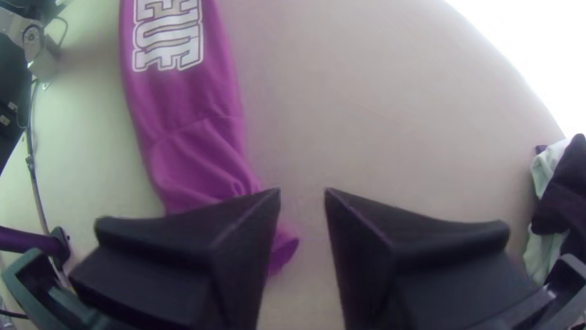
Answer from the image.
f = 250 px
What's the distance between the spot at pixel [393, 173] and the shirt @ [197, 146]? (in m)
approx 0.188 m
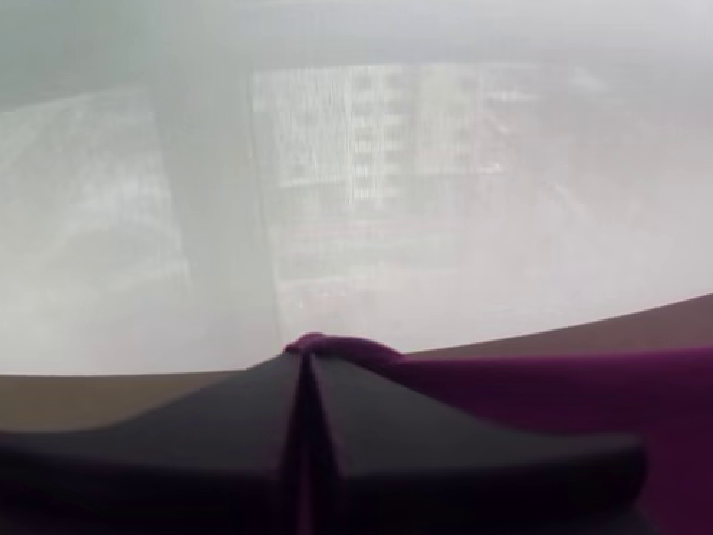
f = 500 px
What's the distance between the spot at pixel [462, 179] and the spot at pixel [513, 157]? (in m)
approx 0.056 m
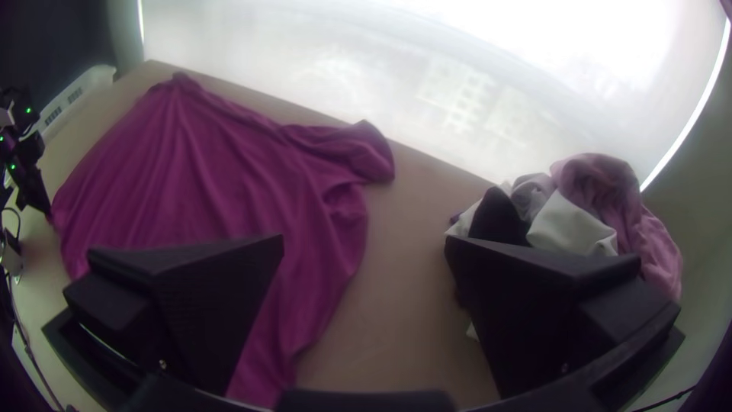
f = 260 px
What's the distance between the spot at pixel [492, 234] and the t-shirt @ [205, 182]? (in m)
approx 0.394 m
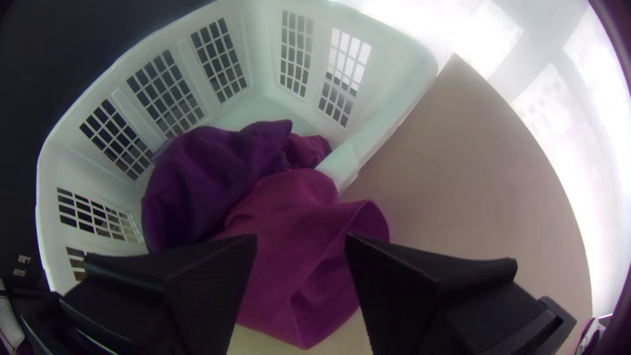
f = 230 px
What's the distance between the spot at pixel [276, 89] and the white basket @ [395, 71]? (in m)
approx 0.312 m
